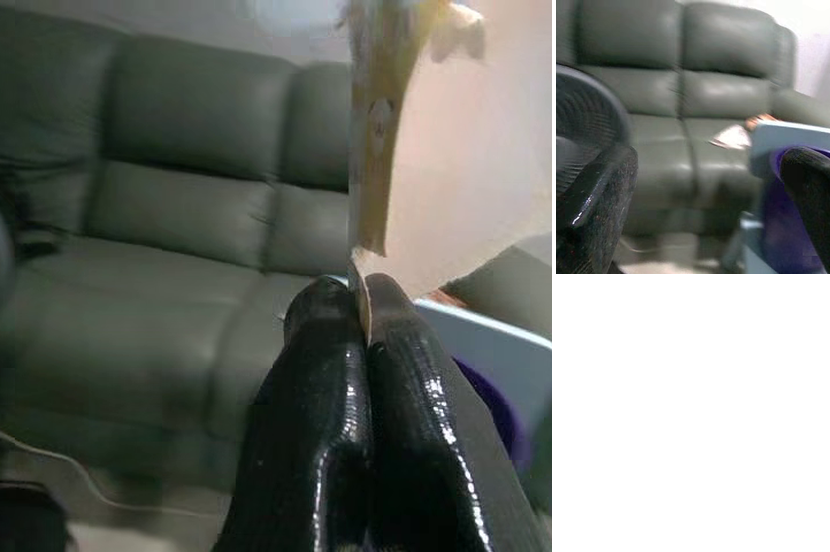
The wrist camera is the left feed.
Can you tell me whether pixel 386,378 or pixel 33,315 is closer to the camera?
[a] pixel 386,378 [b] pixel 33,315
a
what's the real distance pixel 153,526 to pixel 34,446
[a] 29.2 centimeters [b] 9.4 centimeters [c] 5.3 centimeters [d] 16.6 centimeters
a
Estimate how far from the lens pixel 36,335 is.
[a] 138.6 centimeters [b] 90.6 centimeters
b
How distant is pixel 203,422 from pixel 386,378?
[a] 87.8 centimeters [b] 126.9 centimeters
a
Please determine how far apart pixel 43,453 and pixel 36,335 are.
[a] 27.7 centimeters [b] 44.5 centimeters [c] 17.3 centimeters
a
Find the distance between pixel 203,422 and the camera.
[a] 88.8 centimeters [b] 178.2 centimeters
a
How much distance separates the camera from pixel 43,453?
[a] 100.6 centimeters [b] 868.2 centimeters [c] 423.3 centimeters [d] 206.4 centimeters
a
